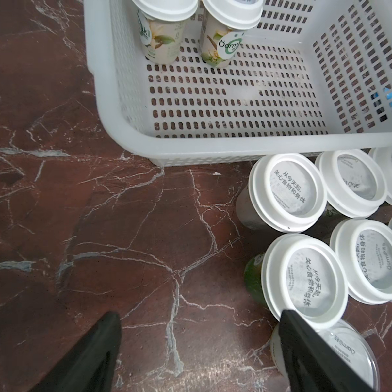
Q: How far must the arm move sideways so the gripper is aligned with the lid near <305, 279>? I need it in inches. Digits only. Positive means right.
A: 3.5
